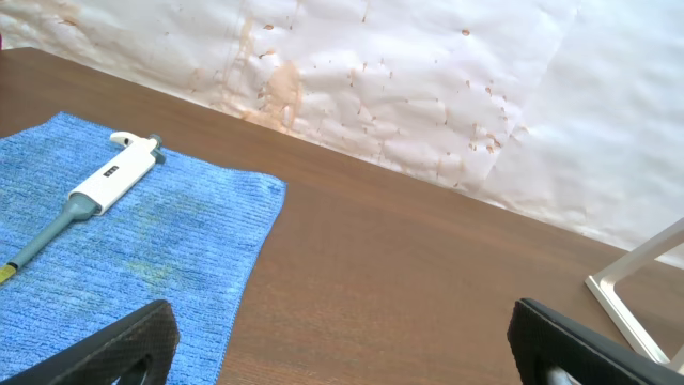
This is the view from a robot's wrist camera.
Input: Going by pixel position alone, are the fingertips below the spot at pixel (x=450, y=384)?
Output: no
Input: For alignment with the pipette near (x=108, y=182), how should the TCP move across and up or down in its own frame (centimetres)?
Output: left: 23.4 centimetres, down: 6.5 centimetres
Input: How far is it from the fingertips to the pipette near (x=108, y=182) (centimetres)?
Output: 32.7 centimetres
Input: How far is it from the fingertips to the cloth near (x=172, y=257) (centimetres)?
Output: 25.5 centimetres
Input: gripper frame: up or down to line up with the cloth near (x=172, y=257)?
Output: down
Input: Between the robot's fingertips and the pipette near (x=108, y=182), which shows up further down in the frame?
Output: the robot's fingertips
